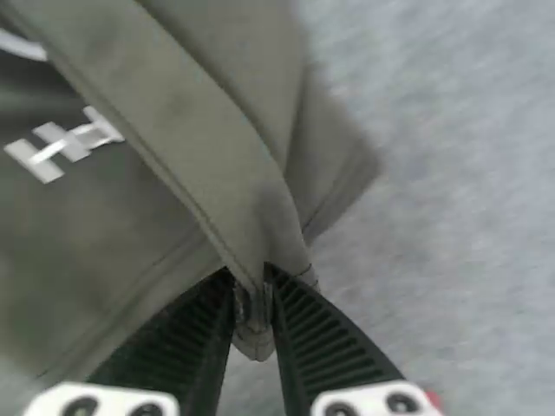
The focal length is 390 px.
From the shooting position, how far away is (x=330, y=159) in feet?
0.620

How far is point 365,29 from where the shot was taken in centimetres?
19.1

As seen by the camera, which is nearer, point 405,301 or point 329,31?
point 329,31

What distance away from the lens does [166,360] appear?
0.284 ft

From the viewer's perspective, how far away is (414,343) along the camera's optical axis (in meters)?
0.251

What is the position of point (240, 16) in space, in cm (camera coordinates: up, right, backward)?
(7.5, -1.3, -15.8)

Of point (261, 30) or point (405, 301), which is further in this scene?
point (405, 301)

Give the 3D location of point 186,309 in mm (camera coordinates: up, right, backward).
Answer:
(-28, -24, -106)

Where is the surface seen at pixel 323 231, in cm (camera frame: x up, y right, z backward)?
(-1.4, 2.6, -20.7)

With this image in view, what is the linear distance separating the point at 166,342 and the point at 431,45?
0.629 ft

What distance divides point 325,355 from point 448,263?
0.596ft

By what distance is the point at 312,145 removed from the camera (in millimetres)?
185

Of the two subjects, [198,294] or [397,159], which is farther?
[397,159]

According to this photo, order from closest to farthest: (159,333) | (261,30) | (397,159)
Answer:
1. (159,333)
2. (261,30)
3. (397,159)

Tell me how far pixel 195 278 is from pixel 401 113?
0.135 metres

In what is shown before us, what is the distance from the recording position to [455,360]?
26.7cm

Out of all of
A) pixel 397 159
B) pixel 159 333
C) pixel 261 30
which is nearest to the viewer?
pixel 159 333

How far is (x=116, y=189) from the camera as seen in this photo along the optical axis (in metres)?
0.166

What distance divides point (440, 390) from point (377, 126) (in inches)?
7.44

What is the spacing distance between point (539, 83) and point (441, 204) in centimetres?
9.1

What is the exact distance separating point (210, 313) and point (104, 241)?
0.277 ft

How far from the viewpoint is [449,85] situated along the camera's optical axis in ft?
0.699

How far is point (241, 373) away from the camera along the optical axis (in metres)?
0.214
